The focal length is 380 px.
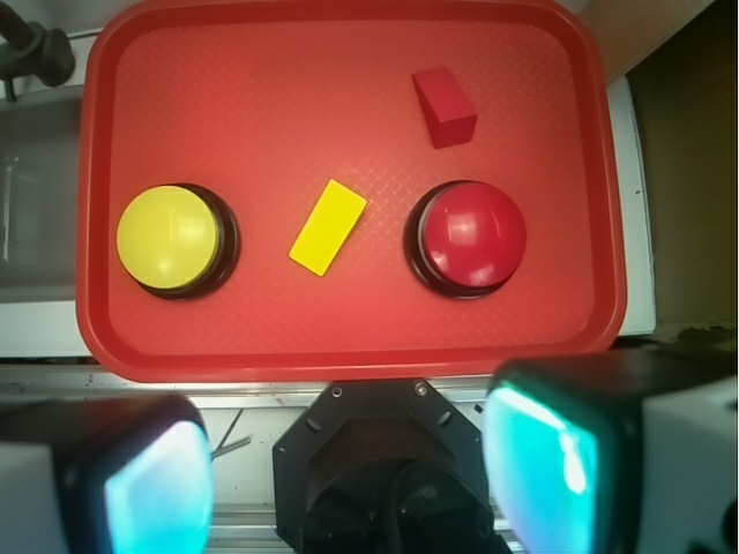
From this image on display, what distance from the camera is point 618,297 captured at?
274 millimetres

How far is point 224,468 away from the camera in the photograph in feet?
0.92

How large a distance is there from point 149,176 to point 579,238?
340mm

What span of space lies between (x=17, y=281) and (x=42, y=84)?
6.70 inches

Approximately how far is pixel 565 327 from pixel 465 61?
0.23 meters

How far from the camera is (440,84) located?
0.28 metres

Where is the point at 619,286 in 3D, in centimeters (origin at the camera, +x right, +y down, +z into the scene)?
(20.1, 0.3, 27.5)

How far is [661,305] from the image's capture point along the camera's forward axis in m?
0.29

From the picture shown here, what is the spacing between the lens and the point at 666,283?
0.29 meters

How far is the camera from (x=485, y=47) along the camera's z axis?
0.30 metres

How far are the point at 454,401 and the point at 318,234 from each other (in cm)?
15.9

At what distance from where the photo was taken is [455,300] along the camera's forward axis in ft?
0.94

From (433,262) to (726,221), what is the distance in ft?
0.69

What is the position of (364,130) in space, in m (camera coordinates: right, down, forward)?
(0.010, -0.118, 0.294)

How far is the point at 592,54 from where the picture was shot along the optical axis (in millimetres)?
288

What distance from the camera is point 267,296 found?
0.28 meters

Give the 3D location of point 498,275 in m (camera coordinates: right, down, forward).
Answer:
(0.099, -0.005, 0.255)

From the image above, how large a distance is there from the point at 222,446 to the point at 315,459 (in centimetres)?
8.4
